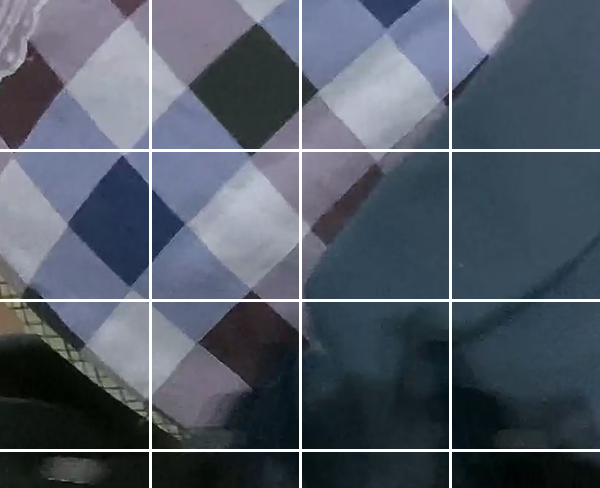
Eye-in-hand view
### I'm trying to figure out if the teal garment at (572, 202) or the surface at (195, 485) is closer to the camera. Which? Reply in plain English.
Of the two, the teal garment at (572, 202) and the surface at (195, 485), the one nearest the camera is the surface at (195, 485).

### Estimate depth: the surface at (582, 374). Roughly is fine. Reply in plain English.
The z-distance from the camera to the surface at (582, 374) is 123 millimetres.

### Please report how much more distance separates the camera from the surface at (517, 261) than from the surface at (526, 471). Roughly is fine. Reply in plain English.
The surface at (517, 261) sits deeper in the scene than the surface at (526, 471), by 59 millimetres.

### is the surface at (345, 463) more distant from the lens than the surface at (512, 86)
nope

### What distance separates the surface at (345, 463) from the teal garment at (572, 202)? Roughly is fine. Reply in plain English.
As the crow flies, the surface at (345, 463) to the teal garment at (572, 202) is 111 millimetres.

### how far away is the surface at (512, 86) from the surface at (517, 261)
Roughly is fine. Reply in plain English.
Between the surface at (517, 261) and the surface at (512, 86), the distance is 61 millimetres.

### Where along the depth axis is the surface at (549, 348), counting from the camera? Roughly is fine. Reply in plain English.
The surface at (549, 348) has a depth from the camera of 123 millimetres.

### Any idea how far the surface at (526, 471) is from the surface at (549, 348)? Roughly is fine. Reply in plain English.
The distance of the surface at (526, 471) from the surface at (549, 348) is about 69 millimetres.

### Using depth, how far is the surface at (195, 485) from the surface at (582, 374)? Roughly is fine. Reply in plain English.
The distance of the surface at (195, 485) from the surface at (582, 374) is about 124 millimetres.

